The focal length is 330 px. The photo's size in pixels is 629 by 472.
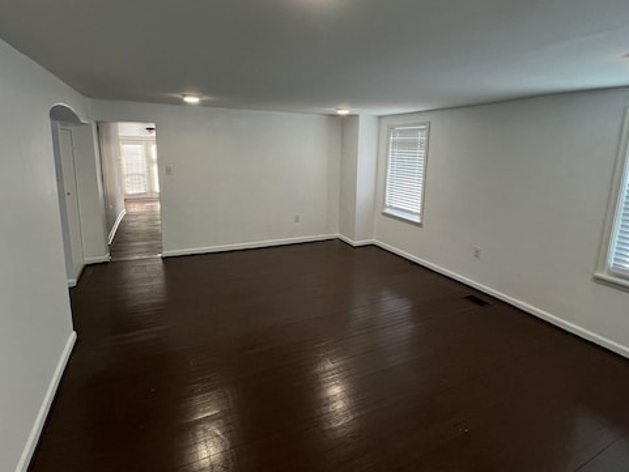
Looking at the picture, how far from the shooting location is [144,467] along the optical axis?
1.87m

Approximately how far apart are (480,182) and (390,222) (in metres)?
1.86

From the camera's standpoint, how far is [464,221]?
4195 millimetres

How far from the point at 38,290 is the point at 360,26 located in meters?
2.48

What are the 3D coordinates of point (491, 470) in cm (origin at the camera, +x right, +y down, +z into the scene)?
(96, 125, 186)

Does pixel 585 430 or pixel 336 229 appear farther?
pixel 336 229

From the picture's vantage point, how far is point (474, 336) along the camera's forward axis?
3.12 m

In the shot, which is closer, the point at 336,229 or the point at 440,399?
the point at 440,399

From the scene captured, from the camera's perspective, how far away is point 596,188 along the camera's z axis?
9.24ft

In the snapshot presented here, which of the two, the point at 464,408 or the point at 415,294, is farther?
the point at 415,294

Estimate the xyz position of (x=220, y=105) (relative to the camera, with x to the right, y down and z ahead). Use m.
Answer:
(-1.33, -1.88, 4.61)

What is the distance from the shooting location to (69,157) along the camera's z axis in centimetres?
434

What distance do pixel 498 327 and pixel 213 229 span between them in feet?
13.8

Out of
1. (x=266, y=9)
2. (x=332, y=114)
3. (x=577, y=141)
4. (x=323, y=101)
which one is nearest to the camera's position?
(x=266, y=9)

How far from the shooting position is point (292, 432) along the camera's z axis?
2087 millimetres

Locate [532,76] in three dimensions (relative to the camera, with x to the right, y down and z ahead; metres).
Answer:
(1.63, -1.20, 2.32)

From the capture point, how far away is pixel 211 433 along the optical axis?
6.81 ft

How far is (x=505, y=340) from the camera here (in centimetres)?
306

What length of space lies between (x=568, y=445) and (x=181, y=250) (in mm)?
4990

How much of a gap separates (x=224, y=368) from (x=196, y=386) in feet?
0.80

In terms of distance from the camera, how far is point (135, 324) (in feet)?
10.8

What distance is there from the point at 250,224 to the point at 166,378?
3350 millimetres

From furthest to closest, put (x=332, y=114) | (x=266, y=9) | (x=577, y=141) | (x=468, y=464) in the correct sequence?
(x=332, y=114) → (x=577, y=141) → (x=468, y=464) → (x=266, y=9)
